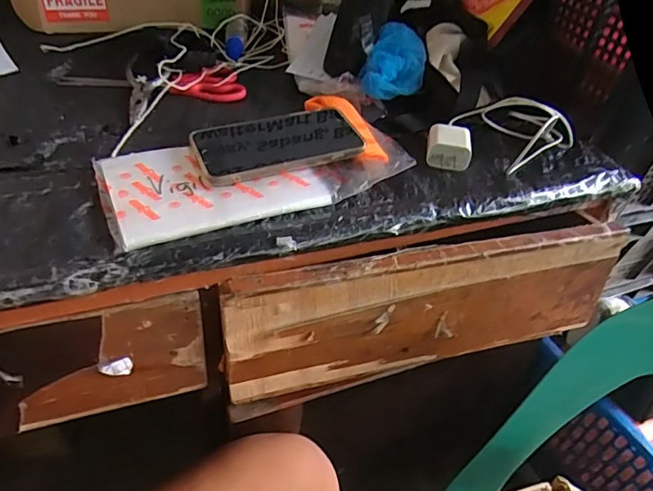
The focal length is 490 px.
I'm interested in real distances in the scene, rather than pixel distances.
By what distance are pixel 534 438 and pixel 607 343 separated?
0.484 ft

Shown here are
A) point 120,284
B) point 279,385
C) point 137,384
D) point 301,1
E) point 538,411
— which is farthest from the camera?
point 301,1

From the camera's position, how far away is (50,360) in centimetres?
37.4

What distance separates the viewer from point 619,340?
458 millimetres

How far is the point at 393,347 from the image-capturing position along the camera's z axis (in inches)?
19.00

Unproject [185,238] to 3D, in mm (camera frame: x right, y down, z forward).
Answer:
(-110, -5, 380)

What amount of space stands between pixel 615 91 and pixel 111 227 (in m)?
0.615

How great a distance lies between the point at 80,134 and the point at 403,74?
0.351m

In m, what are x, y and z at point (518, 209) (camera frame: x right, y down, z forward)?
(0.192, -0.036, 0.486)

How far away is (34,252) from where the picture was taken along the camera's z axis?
13.77 inches

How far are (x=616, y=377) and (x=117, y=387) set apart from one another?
1.507 feet

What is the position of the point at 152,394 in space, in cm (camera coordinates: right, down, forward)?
(-15.2, 13.0, 42.7)

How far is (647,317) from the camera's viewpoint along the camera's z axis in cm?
44.4

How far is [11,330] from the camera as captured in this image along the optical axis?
347 mm

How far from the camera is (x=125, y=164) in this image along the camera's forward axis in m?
0.432

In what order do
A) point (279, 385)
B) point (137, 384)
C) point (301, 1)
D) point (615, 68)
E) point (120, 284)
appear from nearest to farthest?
point (120, 284) → point (137, 384) → point (279, 385) → point (615, 68) → point (301, 1)

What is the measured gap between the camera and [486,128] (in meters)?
0.587

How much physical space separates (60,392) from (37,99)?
0.304m

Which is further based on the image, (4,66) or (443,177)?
(4,66)

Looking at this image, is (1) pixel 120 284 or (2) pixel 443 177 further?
(2) pixel 443 177

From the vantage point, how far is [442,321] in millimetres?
485

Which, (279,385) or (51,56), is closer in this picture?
(279,385)

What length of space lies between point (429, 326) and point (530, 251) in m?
0.121
